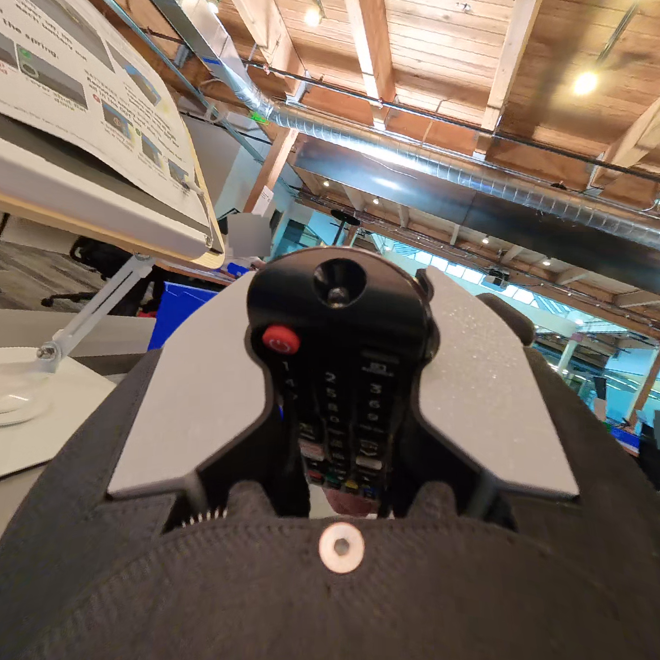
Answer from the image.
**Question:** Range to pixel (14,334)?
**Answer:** Estimated at 406 mm.

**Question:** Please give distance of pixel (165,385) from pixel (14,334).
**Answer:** About 446 mm apart.

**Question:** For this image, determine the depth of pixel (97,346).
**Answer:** Its depth is about 471 mm.

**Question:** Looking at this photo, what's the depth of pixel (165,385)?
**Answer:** Its depth is about 81 mm.

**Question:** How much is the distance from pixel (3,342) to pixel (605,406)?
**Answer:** 5292 mm

